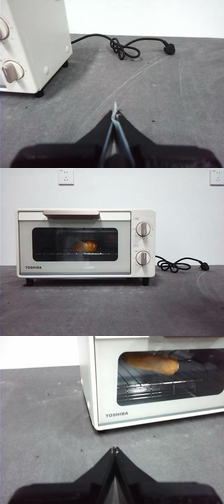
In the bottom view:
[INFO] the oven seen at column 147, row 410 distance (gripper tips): 7.5 in
